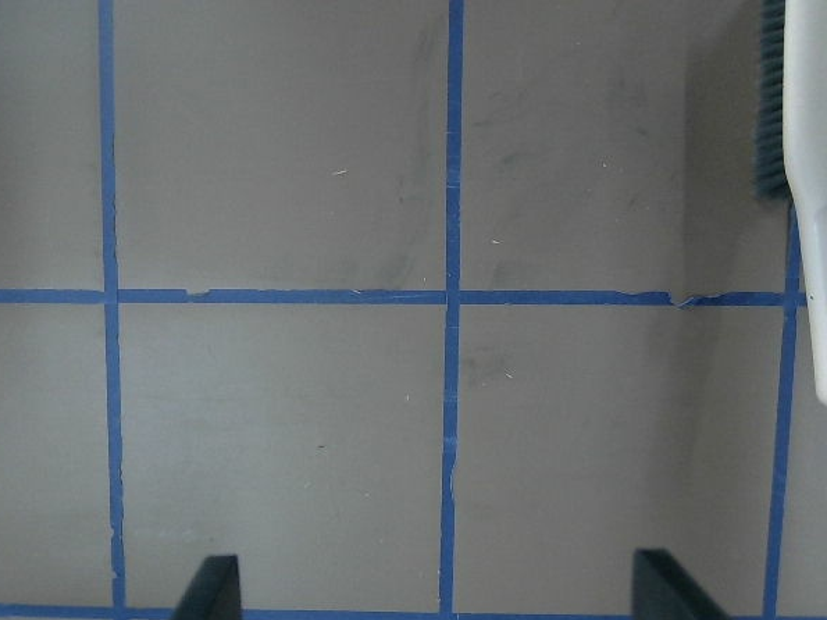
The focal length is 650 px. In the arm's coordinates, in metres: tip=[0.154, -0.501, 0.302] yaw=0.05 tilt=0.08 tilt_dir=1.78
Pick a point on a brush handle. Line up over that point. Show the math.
Brush handle: at (806, 188)
Spot straight below the gripper: (412, 406)
Gap right in the picture ≈ 0.243 m
Gap up in the picture ≈ 0.136 m
Picture right, in the arm's axes = (cos(yaw), sin(yaw)) = (cos(0.05), sin(0.05)) = (0.999, 0.050)
Picture up, in the arm's axes = (-sin(yaw), cos(yaw)) = (-0.050, 0.999)
Move = gap right × picture right + gap up × picture up = 0.243 × (0.999, 0.050) + 0.136 × (-0.050, 0.999) = (0.236, 0.148) m
New position = tip + move = (0.154, -0.501) + (0.236, 0.148) = (0.390, -0.353) m
Length of the move = √(0.236² + 0.148²) = 0.279 m
Already lined up (within 0.02 m)? 0.279 ≥ 0.02, so no
